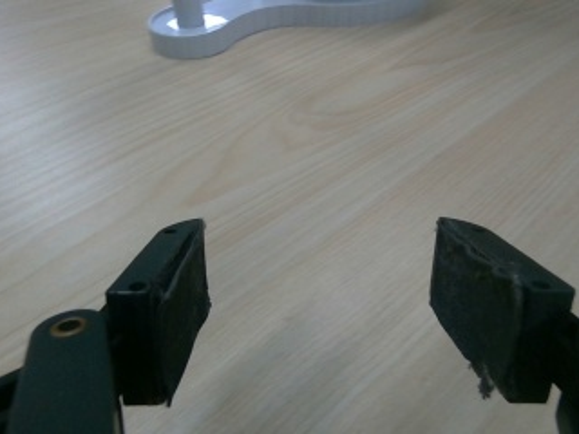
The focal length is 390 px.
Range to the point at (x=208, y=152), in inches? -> 7.7 inches
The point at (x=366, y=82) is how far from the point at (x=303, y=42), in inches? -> 2.5 inches
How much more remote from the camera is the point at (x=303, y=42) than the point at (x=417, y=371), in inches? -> 5.8 inches
